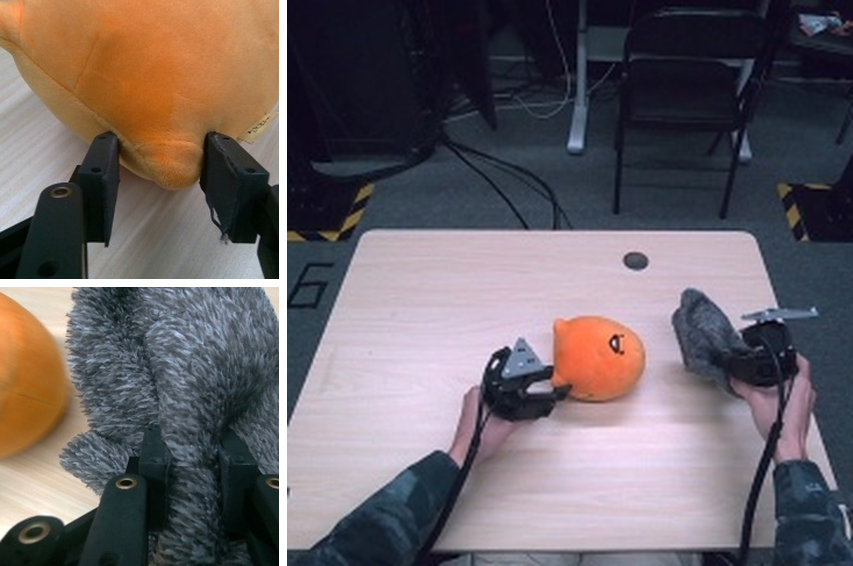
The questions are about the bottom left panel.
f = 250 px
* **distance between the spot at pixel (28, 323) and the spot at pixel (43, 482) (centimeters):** 11.6
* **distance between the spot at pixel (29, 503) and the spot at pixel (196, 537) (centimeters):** 16.2
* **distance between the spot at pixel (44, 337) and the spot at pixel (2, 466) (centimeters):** 11.4
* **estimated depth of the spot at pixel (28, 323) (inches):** 6.7
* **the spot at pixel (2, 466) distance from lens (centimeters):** 22.1
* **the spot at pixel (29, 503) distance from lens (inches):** 7.9
